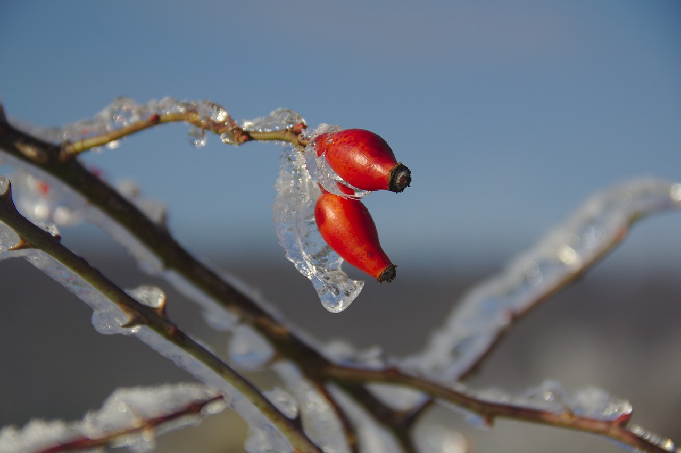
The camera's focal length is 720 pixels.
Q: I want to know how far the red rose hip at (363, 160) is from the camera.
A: 14 centimeters
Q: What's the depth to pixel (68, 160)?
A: 19 centimeters
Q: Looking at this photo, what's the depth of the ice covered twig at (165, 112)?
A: 17 centimeters
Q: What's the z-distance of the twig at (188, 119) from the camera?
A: 16 centimeters
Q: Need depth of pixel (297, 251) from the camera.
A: 16 centimeters
